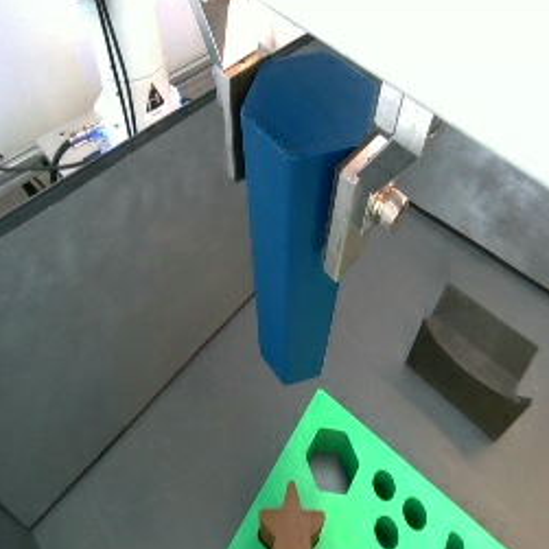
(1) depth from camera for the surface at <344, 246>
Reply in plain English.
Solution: Looks like 12.5 cm.
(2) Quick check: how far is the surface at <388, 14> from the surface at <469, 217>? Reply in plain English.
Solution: Approximately 57.5 cm.
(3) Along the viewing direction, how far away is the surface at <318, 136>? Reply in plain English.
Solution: Approximately 11.7 cm.
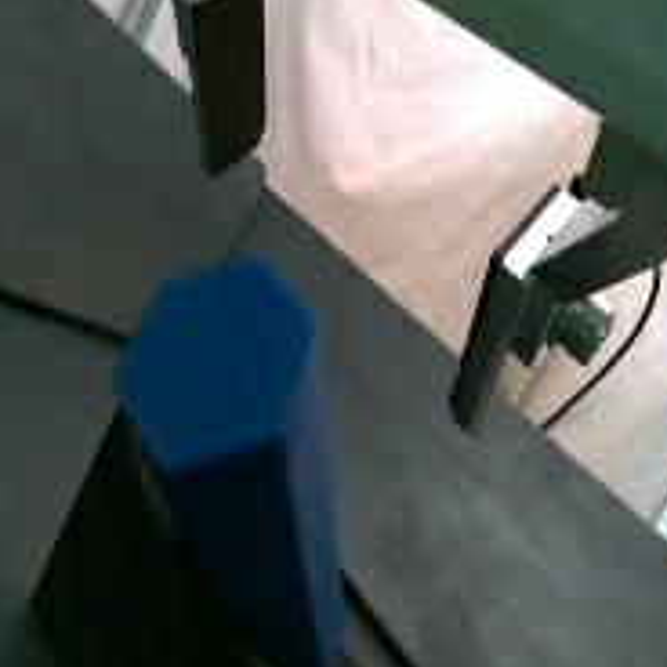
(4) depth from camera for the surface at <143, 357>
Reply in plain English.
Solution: Looks like 13.7 cm.
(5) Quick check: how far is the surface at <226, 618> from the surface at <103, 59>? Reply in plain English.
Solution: Approximately 41.2 cm.
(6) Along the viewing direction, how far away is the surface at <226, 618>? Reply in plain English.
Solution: Approximately 16.3 cm.
